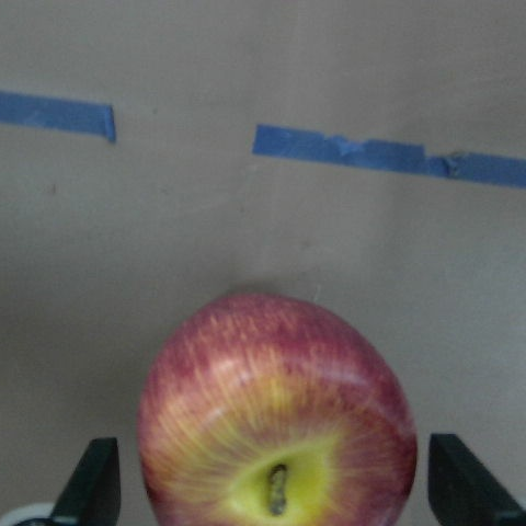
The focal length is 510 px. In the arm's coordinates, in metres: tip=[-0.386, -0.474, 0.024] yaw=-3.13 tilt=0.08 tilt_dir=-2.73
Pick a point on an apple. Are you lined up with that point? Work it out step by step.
Apple: at (275, 421)
Spot straight below the gripper: (270, 447)
Gap right in the image ≈ -0.004 m
Gap up in the image ≈ 0.022 m
Image right, in the arm's axes = (cos(yaw), sin(yaw)) = (cos(-3.13), sin(-3.13)) = (-1.000, -0.012)
Image up, in the arm's axes = (-sin(yaw), cos(yaw)) = (0.012, -1.000)
Move = gap right · image right + gap up · image up = -0.004 · (-1.000, -0.012) + 0.022 · (0.012, -1.000) = (0.004, -0.022) m
Target = tip + move = (-0.386, -0.474) + (0.004, -0.022) = (-0.382, -0.496) m
Length of the move = √(0.004² + (-0.022)²) = 0.022 m
Lined up (within 0.02 m)? 0.022 ≥ 0.02, so no
